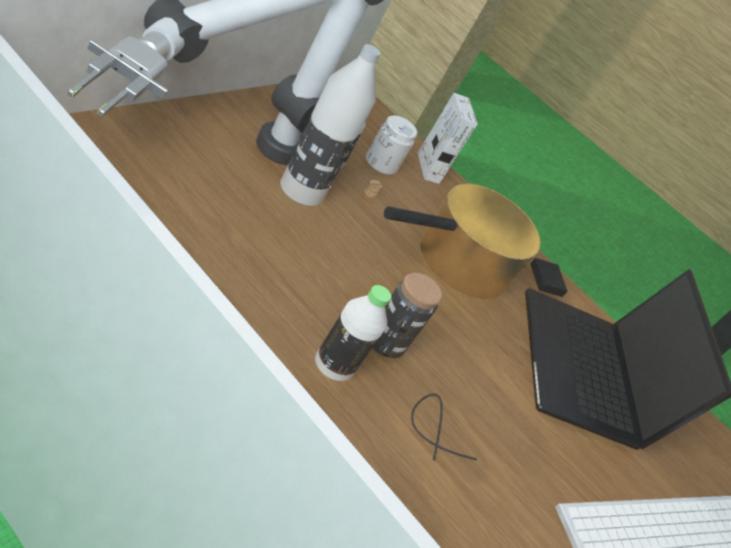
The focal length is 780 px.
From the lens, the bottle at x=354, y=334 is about 3.7 ft away.
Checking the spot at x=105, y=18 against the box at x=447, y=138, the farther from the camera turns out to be the box at x=447, y=138.
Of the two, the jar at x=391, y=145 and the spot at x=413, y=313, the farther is the jar at x=391, y=145.
